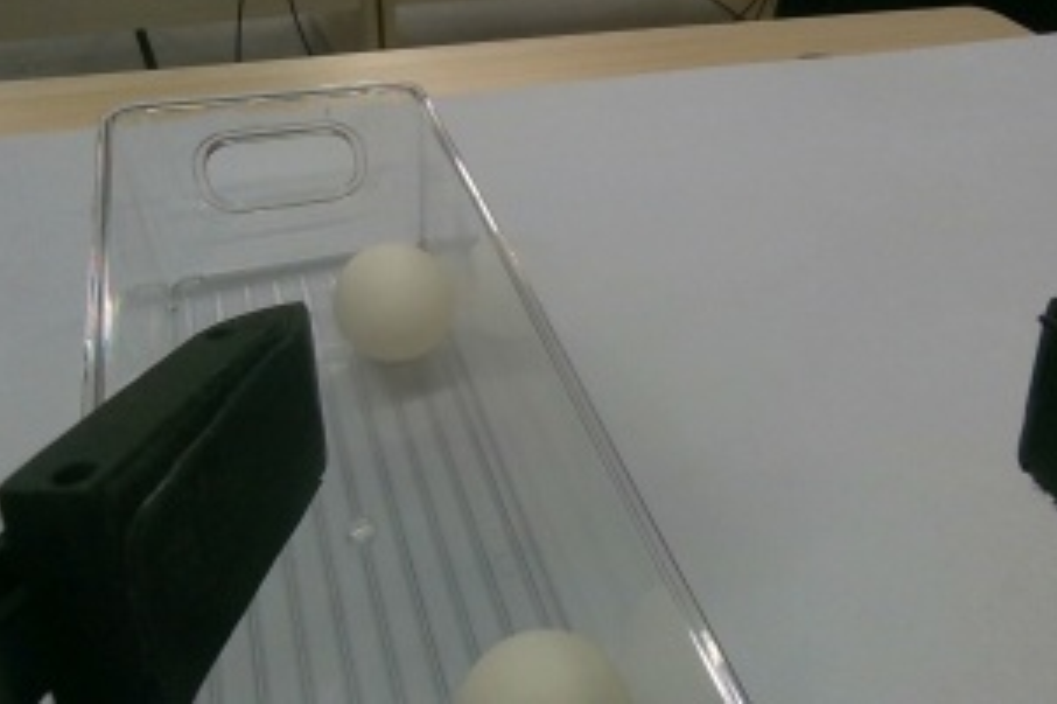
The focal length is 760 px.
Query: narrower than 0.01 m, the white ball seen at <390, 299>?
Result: No
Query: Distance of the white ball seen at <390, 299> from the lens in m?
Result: 0.240 m
